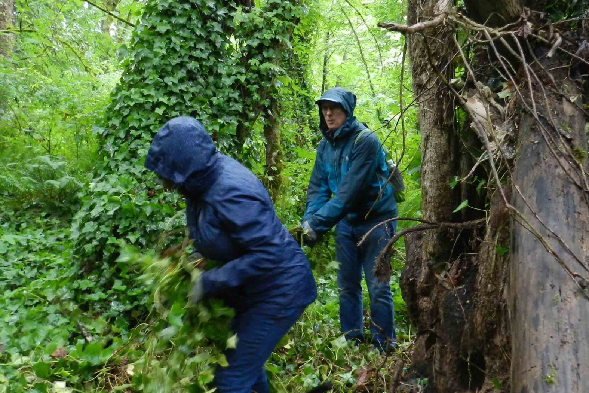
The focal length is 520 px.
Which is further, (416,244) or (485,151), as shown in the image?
(416,244)

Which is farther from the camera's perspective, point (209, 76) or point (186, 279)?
point (209, 76)

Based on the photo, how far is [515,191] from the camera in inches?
89.9

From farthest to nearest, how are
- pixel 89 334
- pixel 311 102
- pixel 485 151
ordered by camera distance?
pixel 311 102, pixel 89 334, pixel 485 151

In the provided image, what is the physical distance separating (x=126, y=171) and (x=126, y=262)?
5.29 feet

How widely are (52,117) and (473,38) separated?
6.71m

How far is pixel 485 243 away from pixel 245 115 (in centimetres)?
352

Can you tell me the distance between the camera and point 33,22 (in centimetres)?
822

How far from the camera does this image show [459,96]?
7.89 feet

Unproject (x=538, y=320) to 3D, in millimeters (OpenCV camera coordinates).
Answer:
(893, 455, 1928)

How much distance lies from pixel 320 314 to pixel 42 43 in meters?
6.77

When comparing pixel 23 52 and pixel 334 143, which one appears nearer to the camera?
pixel 334 143

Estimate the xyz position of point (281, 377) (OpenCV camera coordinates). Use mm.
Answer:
(-104, 1359, 3875)

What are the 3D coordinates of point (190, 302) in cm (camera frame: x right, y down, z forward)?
(-59, 60, 293)

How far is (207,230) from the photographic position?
2.86 meters

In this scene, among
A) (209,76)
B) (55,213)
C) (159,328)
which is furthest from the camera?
(55,213)

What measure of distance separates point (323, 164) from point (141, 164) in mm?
1763

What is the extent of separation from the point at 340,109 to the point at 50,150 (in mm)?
4947

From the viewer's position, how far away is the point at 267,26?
5.78m

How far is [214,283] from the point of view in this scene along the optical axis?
2802 millimetres

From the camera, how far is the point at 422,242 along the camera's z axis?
340cm

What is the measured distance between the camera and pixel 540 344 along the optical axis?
6.12 ft

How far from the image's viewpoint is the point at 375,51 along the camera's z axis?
13116 mm
